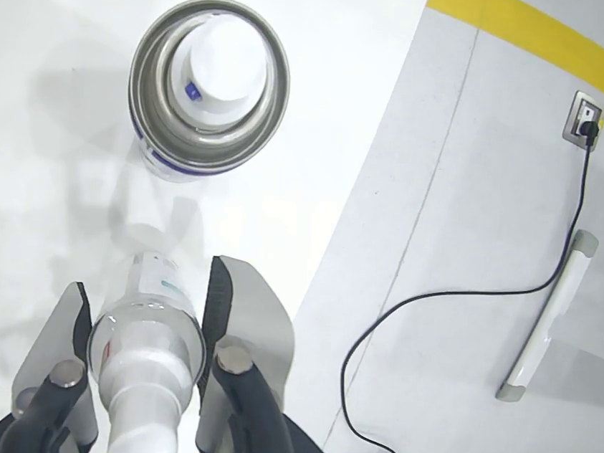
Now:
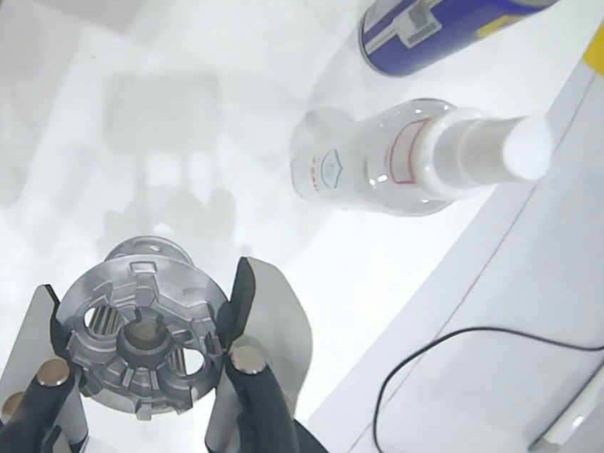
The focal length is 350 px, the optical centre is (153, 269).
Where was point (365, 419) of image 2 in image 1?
[334, 404]
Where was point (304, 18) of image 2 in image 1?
[80, 141]
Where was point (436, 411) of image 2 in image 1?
[399, 382]
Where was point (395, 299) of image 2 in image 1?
hidden
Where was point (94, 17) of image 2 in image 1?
out of view
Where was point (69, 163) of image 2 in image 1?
out of view
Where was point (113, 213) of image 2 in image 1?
out of view
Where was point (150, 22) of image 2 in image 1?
out of view
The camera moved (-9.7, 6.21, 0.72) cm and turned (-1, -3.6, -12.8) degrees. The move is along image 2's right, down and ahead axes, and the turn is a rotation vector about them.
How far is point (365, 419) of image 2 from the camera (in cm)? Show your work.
In image 1: (334, 404)
Lens distortion: too large to triangulate
Depth ≈ 82.9 cm
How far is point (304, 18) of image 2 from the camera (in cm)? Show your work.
In image 1: (80, 141)
Lens distortion: too large to triangulate
Depth ≈ 18.4 cm
